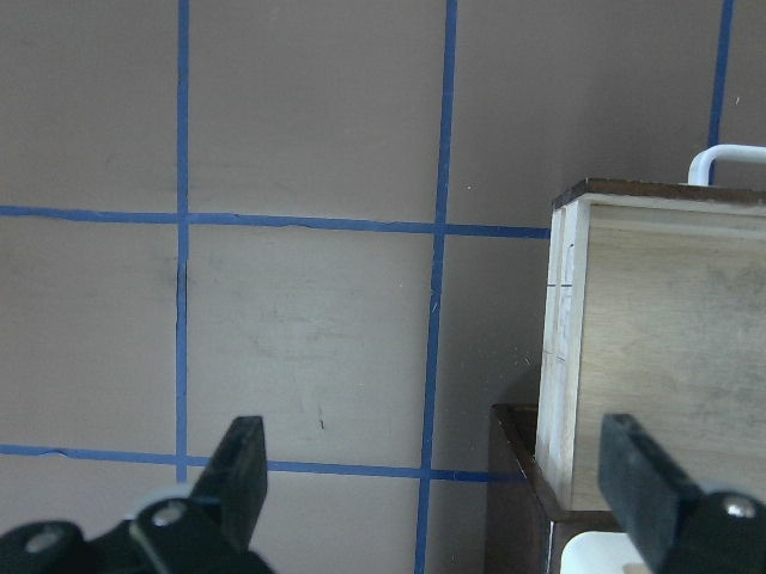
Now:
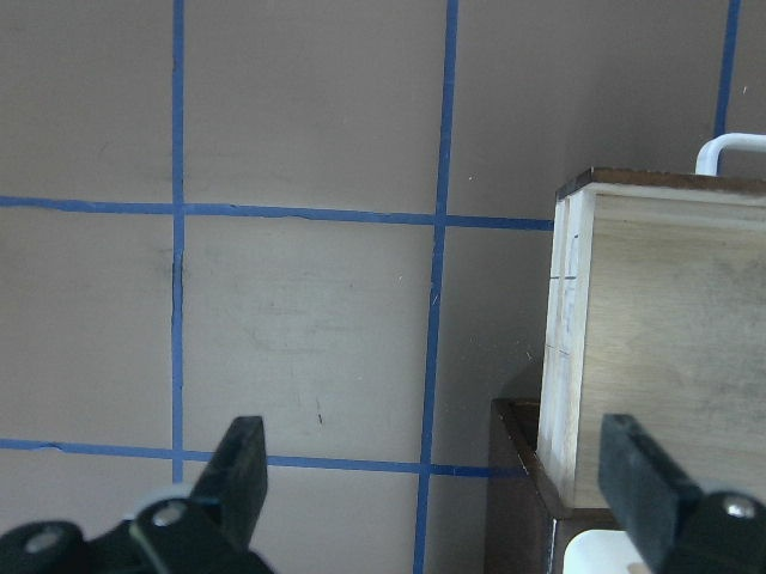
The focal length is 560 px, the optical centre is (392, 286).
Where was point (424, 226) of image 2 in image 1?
[423, 235]
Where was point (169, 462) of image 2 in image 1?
[173, 467]
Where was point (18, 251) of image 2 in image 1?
[25, 260]
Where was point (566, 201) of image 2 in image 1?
[562, 211]
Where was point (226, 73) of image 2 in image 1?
[230, 86]
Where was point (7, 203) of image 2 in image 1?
[15, 213]
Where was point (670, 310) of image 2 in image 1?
[665, 316]
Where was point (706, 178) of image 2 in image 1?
[698, 189]
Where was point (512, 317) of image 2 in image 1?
[511, 324]
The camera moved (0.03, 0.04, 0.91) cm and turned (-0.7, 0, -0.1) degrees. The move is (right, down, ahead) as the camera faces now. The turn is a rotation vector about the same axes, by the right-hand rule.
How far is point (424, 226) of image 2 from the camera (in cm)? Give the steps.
Same point in image 1: (423, 235)
Lens distortion: small
With the camera's turn undone = (423, 235) rotated by (0.7, 0, 0.1) degrees = (423, 228)
Shift in y = 228 - 226 = 2 px, too small to triangulate
Depth ≈ 50.5 cm
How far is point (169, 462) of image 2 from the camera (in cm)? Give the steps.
Same point in image 1: (173, 467)
Lens distortion: small
With the camera's turn undone = (173, 467) rotated by (0.7, 0, 0.1) degrees = (174, 459)
Shift in x = 174 - 169 = 5 px, too small to triangulate
Depth ≈ 53.7 cm
